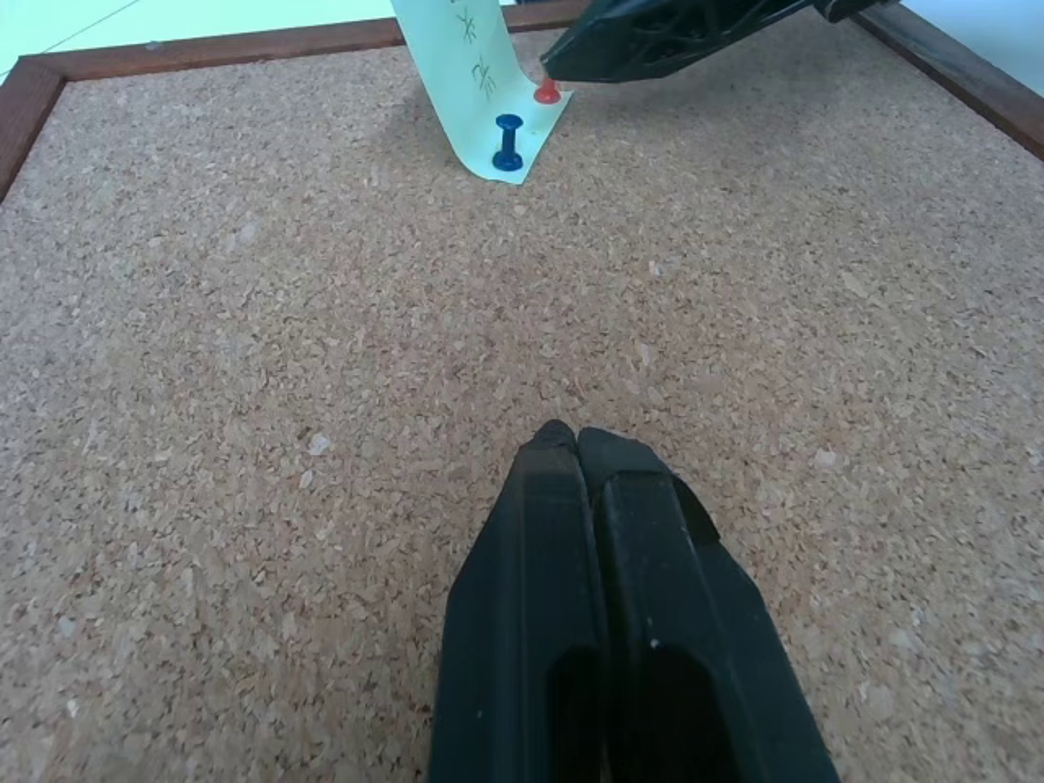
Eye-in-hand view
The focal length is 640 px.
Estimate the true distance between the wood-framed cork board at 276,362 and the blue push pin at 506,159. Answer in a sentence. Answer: The distance of the wood-framed cork board at 276,362 from the blue push pin at 506,159 is about 7.9 cm.
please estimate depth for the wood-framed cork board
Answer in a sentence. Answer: The range from the camera to the wood-framed cork board is 12.1 cm.
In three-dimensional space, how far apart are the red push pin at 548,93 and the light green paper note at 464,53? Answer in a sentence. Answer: Between the red push pin at 548,93 and the light green paper note at 464,53, the distance is 3.0 cm.
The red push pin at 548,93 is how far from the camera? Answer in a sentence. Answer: From the viewpoint of this photo, the red push pin at 548,93 is 18.1 cm away.
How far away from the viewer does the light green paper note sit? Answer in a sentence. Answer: The distance from the camera to the light green paper note is 16.0 cm.
